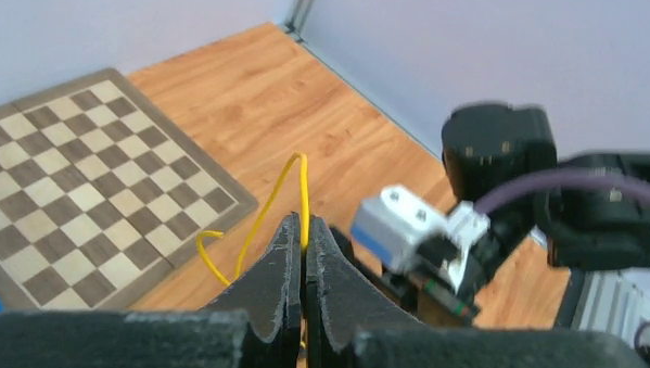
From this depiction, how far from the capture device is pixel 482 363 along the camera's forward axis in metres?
0.033

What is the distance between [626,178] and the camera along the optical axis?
0.332 m

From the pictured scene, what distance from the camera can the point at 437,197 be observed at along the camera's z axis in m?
0.782

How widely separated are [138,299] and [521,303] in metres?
0.540

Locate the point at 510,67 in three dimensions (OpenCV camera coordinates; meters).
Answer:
(0.306, -0.193, 0.780)

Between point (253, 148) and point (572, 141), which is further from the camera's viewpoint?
point (572, 141)

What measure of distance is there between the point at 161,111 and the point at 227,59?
0.663ft

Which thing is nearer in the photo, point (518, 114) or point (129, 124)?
point (518, 114)

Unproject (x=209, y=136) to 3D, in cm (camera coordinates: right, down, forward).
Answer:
(-16.6, -6.9, 66.8)

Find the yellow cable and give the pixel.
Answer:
(304, 189)

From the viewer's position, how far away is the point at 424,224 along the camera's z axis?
0.263 m

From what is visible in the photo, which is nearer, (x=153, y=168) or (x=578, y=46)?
(x=153, y=168)

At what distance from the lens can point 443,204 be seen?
77.7 centimetres

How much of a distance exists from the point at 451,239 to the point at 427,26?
2.122ft

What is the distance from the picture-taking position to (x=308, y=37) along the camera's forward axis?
97.3 centimetres

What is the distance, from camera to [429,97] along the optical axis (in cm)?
88.9

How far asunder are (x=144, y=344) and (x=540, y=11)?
0.810 m

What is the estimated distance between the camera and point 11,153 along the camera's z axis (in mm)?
505
